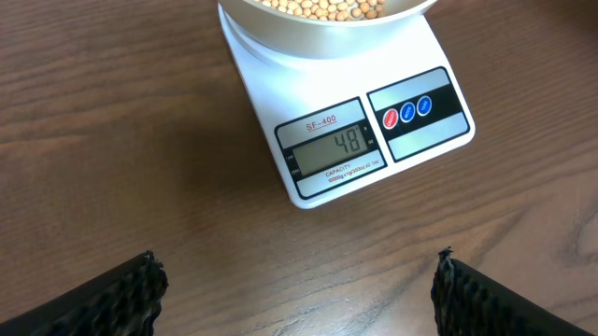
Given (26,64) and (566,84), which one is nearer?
(26,64)

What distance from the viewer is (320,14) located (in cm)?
23.6

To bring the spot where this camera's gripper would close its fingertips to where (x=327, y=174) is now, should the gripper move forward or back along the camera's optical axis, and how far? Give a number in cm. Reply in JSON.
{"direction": "forward", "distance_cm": 11.8}

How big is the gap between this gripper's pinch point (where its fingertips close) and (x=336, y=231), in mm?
130

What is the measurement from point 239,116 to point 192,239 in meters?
0.10

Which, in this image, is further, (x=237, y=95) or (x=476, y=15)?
(x=476, y=15)

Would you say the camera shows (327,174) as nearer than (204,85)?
Yes

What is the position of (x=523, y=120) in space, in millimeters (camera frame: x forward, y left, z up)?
(250, -185, 39)

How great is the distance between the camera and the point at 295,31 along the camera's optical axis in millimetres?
151

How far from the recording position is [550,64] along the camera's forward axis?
263 mm

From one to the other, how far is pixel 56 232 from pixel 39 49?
0.474 feet

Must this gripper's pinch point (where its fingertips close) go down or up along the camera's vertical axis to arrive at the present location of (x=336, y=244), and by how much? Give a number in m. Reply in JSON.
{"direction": "down", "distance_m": 0.021}

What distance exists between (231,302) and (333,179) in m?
0.11

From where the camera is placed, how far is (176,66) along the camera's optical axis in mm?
240

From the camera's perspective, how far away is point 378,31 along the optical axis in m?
0.15

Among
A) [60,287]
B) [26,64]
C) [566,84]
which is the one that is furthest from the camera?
[566,84]

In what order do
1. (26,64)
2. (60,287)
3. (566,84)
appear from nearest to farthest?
(60,287), (26,64), (566,84)

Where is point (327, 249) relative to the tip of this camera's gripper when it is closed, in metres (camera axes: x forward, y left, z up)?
(0.123, -0.019, -0.025)

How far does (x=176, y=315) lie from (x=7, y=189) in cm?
15.0

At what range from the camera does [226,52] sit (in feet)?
0.80

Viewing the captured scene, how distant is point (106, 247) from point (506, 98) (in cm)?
33.1

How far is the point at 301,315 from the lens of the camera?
0.683ft

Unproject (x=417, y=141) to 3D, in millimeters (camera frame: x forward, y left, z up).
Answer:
(223, -85, 20)

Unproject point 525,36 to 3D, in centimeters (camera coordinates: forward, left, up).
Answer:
(26.7, -19.9, 11.7)

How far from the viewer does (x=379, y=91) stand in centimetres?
22.4

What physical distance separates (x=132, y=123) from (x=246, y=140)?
8.7cm

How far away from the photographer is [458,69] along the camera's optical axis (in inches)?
10.08
